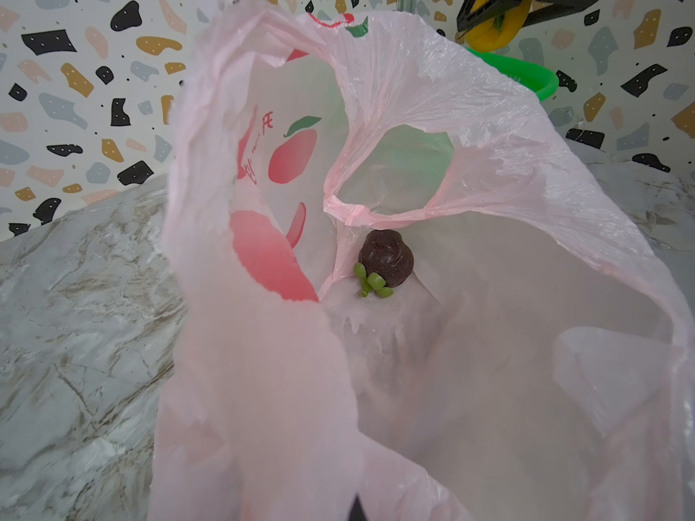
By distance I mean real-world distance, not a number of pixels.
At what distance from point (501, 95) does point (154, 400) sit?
360 mm

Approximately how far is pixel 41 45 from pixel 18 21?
0.027 meters

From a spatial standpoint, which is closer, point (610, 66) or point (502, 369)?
point (502, 369)

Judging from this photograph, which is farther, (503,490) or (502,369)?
(502,369)

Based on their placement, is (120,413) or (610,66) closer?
(120,413)

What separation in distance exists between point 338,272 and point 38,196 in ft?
1.715

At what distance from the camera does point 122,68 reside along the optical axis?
0.446 m

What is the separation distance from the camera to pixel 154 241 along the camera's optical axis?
0.406 metres

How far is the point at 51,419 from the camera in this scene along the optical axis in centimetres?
25.1

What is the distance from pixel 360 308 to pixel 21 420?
353mm

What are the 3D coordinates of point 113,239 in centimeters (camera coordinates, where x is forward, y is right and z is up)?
(41.2, -35.5, 3.0)

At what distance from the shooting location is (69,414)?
0.834 feet

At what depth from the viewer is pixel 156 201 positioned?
0.470 meters

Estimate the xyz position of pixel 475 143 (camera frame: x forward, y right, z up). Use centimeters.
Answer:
(18.5, 7.5, 6.4)

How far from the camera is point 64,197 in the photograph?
0.468 m

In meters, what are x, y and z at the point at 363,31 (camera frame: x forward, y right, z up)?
(0.171, 0.008, 0.119)

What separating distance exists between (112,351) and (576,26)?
80.6cm

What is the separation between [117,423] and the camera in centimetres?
24.9

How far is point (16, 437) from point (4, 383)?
7.0 centimetres

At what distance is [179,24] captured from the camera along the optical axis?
46.7 centimetres

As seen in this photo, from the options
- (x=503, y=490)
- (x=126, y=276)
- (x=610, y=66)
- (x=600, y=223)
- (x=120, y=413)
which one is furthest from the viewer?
(x=610, y=66)

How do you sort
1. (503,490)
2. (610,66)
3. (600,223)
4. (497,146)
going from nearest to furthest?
(600,223) < (497,146) < (503,490) < (610,66)

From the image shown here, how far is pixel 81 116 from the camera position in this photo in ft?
1.434
